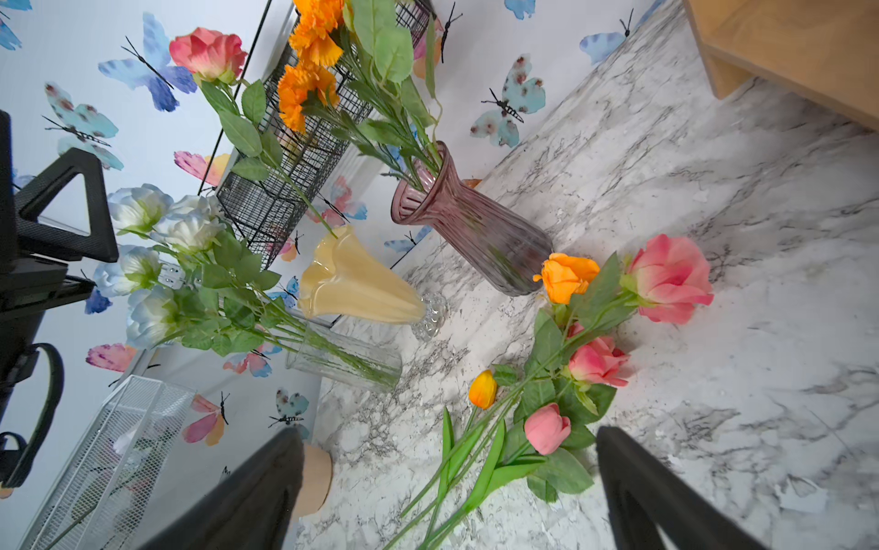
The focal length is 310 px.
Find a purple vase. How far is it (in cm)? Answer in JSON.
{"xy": [475, 238], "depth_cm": 37.2}
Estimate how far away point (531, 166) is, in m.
0.54
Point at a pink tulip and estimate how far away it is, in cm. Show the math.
Location: (547, 428)
Endpoints: (530, 443), (562, 416)
Size in the image = √((562 - 530)² + (443 - 416)²) = 42 px
Actual size ≈ 4.1 cm
Distance from the camera = focal length × actual size / size in the image = 310 × 4.1 / 42 = 30.3 cm
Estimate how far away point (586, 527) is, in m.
0.29
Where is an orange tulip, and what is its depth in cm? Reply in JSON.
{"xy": [483, 387], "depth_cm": 40.1}
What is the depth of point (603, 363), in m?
0.29
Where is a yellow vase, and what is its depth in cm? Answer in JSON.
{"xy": [356, 285], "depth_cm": 44.1}
